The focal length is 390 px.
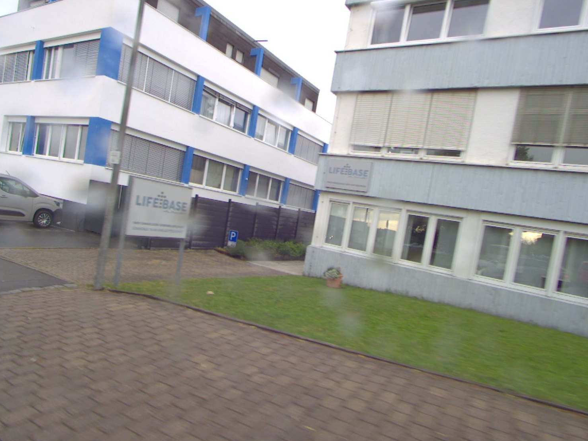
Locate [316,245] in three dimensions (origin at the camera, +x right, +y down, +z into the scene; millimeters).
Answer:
(760, 851, 13527)

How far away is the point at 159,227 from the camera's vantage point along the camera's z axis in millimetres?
7428

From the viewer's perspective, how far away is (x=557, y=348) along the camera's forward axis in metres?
7.05

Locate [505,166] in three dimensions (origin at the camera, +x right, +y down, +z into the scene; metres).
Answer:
(5.54, -1.35, 10.62)

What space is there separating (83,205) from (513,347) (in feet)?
47.8

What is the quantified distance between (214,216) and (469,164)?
29.4 feet

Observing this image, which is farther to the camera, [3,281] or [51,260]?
[51,260]

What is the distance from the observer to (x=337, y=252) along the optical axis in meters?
13.0

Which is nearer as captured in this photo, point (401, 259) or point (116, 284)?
point (116, 284)

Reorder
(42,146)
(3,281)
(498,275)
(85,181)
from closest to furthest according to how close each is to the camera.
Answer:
(3,281) < (498,275) < (85,181) < (42,146)

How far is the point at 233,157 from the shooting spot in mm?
21039

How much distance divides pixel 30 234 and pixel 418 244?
17.3 metres

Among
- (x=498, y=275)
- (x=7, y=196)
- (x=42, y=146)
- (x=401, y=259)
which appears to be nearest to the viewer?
(x=498, y=275)

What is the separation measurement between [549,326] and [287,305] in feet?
22.6

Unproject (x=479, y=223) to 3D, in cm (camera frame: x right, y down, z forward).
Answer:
(507, 10, 1098)

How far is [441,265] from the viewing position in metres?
11.6

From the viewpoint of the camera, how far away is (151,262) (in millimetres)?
10598

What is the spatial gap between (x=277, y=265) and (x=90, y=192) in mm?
7469

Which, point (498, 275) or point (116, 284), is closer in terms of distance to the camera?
point (116, 284)

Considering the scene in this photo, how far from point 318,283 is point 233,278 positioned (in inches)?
114

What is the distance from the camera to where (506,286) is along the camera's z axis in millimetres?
10554

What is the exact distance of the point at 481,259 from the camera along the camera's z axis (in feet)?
36.4

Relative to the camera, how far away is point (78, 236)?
43.8 feet
